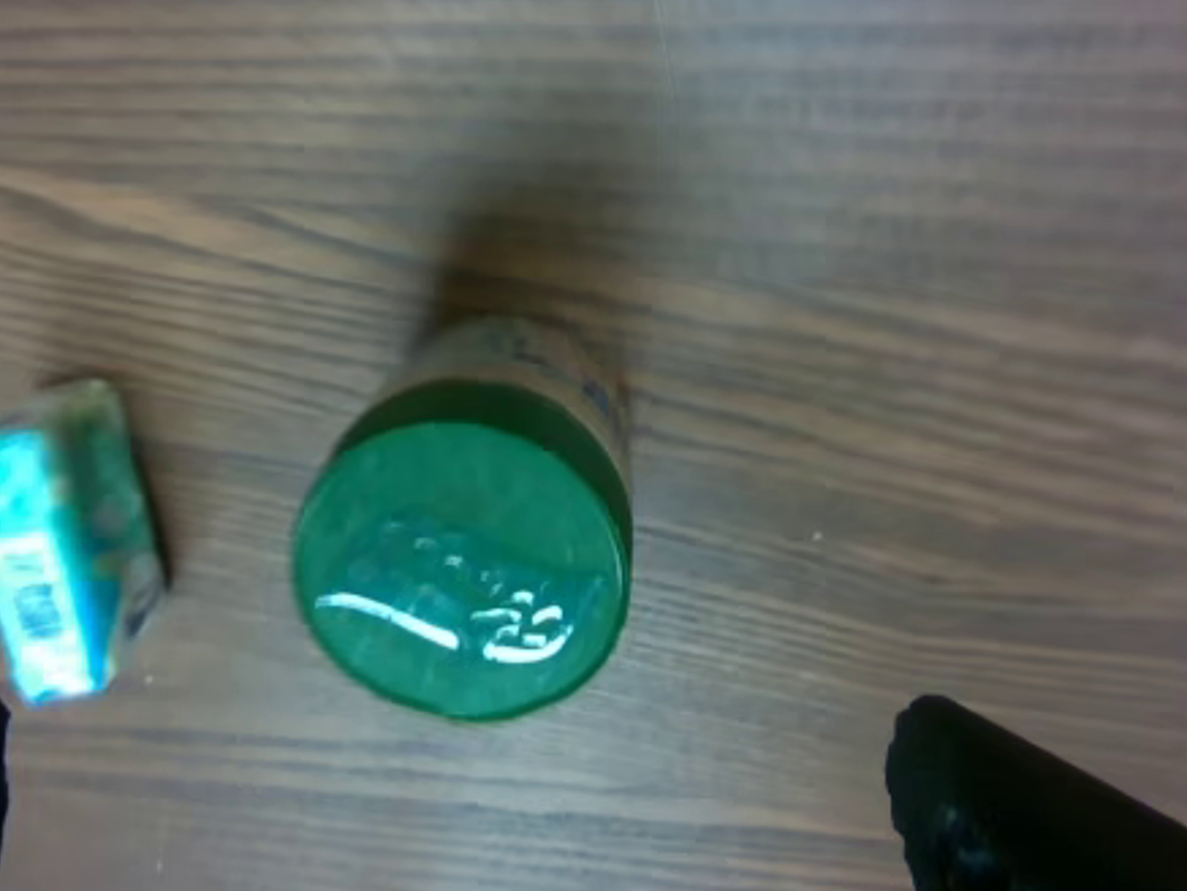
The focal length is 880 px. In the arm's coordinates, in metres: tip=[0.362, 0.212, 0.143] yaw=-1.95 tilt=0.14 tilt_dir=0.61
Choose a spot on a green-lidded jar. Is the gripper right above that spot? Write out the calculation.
Green-lidded jar: at (463, 525)
Spot straight below the gripper: (517, 485)
Offset right in the picture ≈ -0.010 m
Offset up in the picture ≈ -0.008 m
Picture right, in the arm's axes = (cos(yaw), sin(yaw)) = (cos(-1.95), sin(-1.95)) = (-0.370, -0.929)
Picture up, in the arm's axes = (-sin(yaw), cos(yaw)) = (0.929, -0.370)
Move = offset right × picture right + offset up × picture up = -0.010 × (-0.370, -0.929) + (-0.008) × (0.929, -0.370) = (-0.004, 0.012) m
New position = tip + move = (0.362, 0.212) + (-0.004, 0.012) = (0.358, 0.224) m
Distance to move = √((-0.004)² + 0.012²) = 0.013 m
Lined up (within 0.02 m)? 0.013 < 0.02, so yes
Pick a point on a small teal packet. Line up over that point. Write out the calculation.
Small teal packet: at (39, 474)
Spot straight below the gripper: (517, 485)
Offset right in the picture ≈ -0.122 m
Offset up in the picture ≈ -0.024 m
Picture right, in the arm's axes = (cos(yaw), sin(yaw)) = (cos(-1.95), sin(-1.95)) = (-0.370, -0.929)
Picture up, in the arm's axes = (-sin(yaw), cos(yaw)) = (0.929, -0.370)
Move = offset right × picture right + offset up × picture up = -0.122 × (-0.370, -0.929) + (-0.024) × (0.929, -0.370) = (0.023, 0.122) m
New position = tip + move = (0.362, 0.212) + (0.023, 0.122) = (0.385, 0.334) m
Distance to move = √(0.023² + 0.122²) = 0.124 m
Lined up already (within 0.02 m)? 0.124 ≥ 0.02, so no
